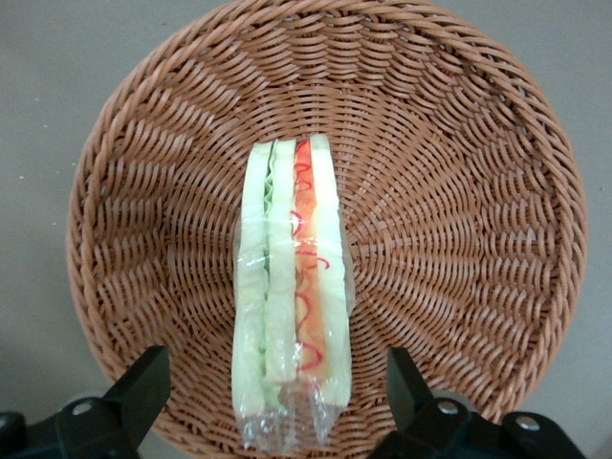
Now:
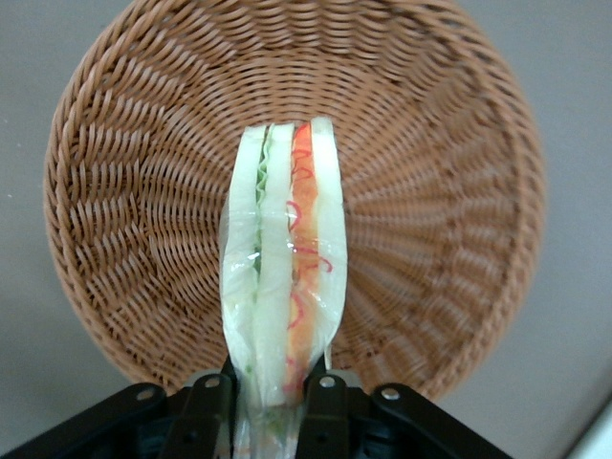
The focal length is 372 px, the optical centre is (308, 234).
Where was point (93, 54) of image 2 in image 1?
[163, 50]
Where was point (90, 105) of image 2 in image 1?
[146, 101]
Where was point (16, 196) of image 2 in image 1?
[30, 179]
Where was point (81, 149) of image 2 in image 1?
[125, 144]
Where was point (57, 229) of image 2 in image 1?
[79, 223]
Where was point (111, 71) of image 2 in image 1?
[175, 71]
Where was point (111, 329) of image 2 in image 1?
[114, 340]
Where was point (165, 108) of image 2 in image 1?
[215, 117]
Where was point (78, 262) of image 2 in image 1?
[94, 262]
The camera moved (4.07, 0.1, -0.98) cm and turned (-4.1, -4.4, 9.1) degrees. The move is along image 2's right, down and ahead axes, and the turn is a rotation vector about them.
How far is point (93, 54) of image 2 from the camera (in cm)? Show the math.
Same point in image 1: (163, 50)
Lens distortion: small
Without the rotation = (163, 50) rotated by (4.1, 4.4, -9.1) degrees = (161, 45)
Shift in x = 161 − 93 = 68 px
Pixels from centre = 161 − 308 = -147 px
Depth = (focal length × move right − pixels from centre × move ahead) ÷ shift = (372 × 4.07 − (-147) × (-0.98)) ÷ 68 = (1514.04 − 144.06) ÷ 68 = 1369.98 ÷ 68 = 20.1 cm
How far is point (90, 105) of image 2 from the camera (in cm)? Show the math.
Same point in image 1: (146, 101)
Lens distortion: small
Without the rotation = (146, 101) rotated by (4.1, 4.4, -9.1) degrees = (155, 100)
Shift in x = 155 − 90 = 65 px
Pixels from centre = 155 − 308 = -153 px
Depth = (focal length × move right − pixels from centre × move ahead) ÷ shift = (372 × 4.07 − (-153) × (-0.98)) ÷ 65 = (1514.04 − 149.94) ÷ 65 = 1364.1 ÷ 65 = 21.0 cm
